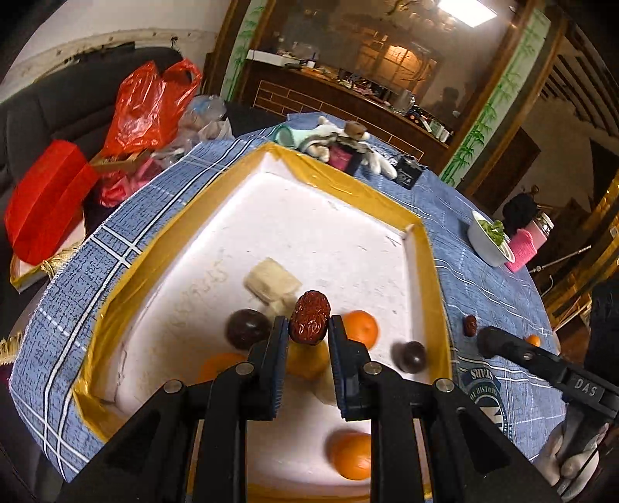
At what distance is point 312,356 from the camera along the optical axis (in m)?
0.134

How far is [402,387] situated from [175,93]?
0.793 meters

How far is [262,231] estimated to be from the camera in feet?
0.736

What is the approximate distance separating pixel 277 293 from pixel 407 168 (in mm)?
422

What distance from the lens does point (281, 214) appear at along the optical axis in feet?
0.821

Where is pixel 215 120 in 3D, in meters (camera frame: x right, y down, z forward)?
(-0.387, -0.578, 0.809)

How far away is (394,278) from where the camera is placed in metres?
0.255

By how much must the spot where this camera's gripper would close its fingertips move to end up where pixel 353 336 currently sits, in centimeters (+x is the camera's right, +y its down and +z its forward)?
(3.2, 1.9, 3.0)

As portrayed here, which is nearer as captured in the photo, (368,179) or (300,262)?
(300,262)

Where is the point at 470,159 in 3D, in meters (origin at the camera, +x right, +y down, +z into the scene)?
(0.986, -0.617, 1.108)

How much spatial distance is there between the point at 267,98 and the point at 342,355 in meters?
1.379

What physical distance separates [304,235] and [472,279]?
0.301m

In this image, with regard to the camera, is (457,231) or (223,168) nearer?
(223,168)

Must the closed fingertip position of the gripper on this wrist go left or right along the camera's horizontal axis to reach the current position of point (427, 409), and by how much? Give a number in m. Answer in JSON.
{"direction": "right", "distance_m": 0.042}

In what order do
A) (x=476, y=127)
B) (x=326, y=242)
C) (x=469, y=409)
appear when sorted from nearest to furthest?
(x=469, y=409) < (x=326, y=242) < (x=476, y=127)

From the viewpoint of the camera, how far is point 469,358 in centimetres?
21.9

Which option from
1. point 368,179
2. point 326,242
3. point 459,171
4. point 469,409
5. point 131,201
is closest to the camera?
point 469,409

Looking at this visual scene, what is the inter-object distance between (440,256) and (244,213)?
11.42 inches

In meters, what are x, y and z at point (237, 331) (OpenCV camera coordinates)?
(-0.042, 0.042, 0.133)

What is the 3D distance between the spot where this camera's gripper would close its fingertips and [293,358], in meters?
0.026

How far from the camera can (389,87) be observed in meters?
1.038

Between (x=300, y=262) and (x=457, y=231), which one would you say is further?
(x=457, y=231)

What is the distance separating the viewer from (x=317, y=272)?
218 millimetres

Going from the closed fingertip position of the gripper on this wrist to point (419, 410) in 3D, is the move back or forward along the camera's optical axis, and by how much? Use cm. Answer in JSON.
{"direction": "back", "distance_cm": 6.5}

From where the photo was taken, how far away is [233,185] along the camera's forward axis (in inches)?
8.94

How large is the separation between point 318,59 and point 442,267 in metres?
1.381

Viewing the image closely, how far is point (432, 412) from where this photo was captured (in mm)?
60
